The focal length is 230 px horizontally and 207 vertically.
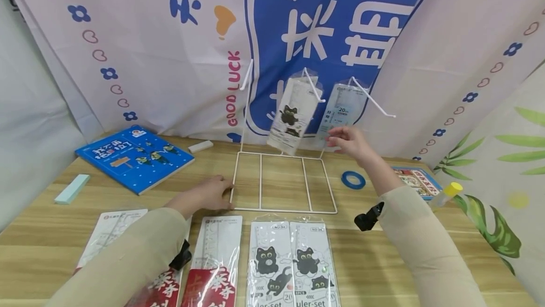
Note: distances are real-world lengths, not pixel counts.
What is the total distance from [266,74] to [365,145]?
29.7 centimetres

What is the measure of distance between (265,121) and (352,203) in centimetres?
34.5

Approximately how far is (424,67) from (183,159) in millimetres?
642

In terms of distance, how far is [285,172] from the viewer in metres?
0.619

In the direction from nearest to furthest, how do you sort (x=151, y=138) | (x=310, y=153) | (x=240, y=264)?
(x=240, y=264) → (x=151, y=138) → (x=310, y=153)

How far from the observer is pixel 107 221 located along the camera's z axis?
1.480 feet

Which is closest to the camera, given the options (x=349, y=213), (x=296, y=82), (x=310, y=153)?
(x=296, y=82)

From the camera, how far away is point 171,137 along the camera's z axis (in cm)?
65.7

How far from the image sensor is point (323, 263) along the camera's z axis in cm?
42.3

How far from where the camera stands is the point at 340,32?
47.1cm

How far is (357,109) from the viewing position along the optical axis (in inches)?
21.33

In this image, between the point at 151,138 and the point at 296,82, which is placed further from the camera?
the point at 151,138

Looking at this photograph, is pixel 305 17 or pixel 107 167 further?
pixel 107 167

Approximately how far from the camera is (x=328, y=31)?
477 millimetres

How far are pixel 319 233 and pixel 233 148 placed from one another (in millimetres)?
347

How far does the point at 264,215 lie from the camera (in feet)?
1.650

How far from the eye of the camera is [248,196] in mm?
539

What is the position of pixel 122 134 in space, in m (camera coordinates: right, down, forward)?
(-0.399, -0.057, 0.631)

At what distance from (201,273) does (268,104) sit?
44.9 cm

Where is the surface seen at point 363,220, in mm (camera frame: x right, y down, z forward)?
(160, 130, 387)

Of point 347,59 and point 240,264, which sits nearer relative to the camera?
point 240,264

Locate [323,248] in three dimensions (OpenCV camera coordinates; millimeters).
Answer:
(104, 212, 450)

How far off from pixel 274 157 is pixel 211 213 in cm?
24.1
